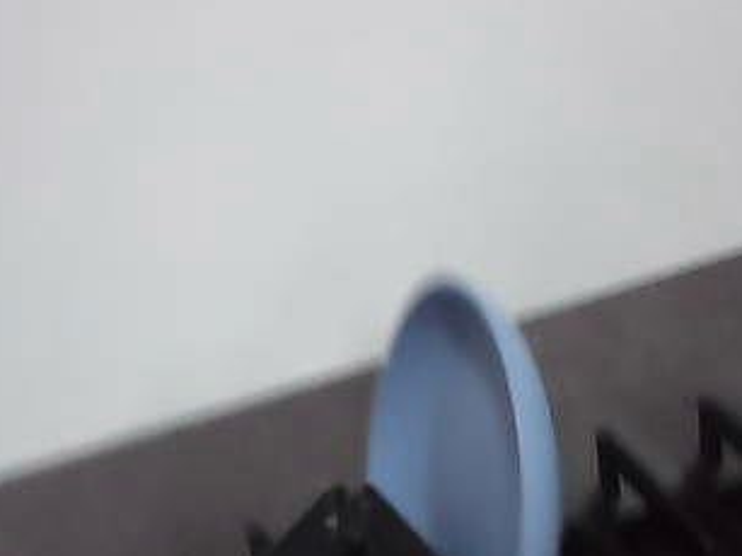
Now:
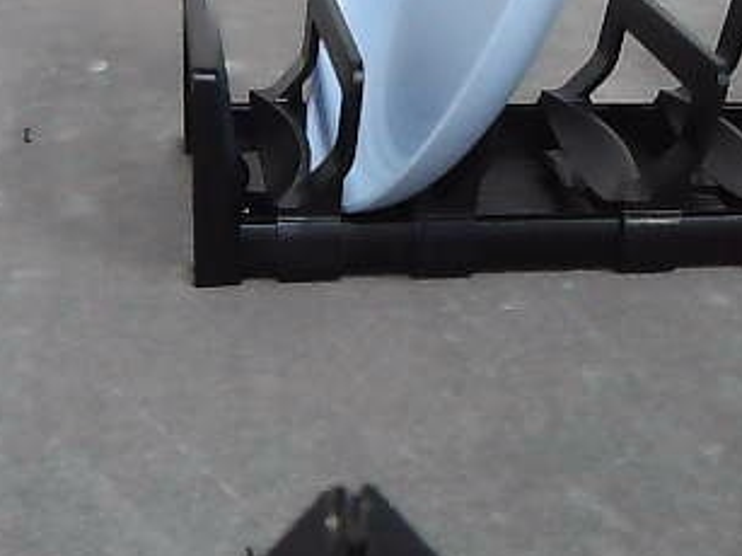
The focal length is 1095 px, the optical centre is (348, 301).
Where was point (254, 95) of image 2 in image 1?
out of view
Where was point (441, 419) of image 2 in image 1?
out of view
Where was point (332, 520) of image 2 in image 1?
on the gripper
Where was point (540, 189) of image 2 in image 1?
out of view
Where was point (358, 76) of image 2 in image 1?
out of view
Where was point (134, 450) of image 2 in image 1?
out of view
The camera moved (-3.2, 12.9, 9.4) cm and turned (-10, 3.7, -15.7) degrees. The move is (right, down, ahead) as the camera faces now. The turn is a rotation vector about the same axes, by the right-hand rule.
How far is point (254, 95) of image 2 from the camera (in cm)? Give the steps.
In image 1: out of view, so can't triangulate
Estimated depth ≈ 45.9 cm
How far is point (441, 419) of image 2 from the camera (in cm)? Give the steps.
In image 1: out of view, so can't triangulate
Estimated depth ≈ 33.1 cm
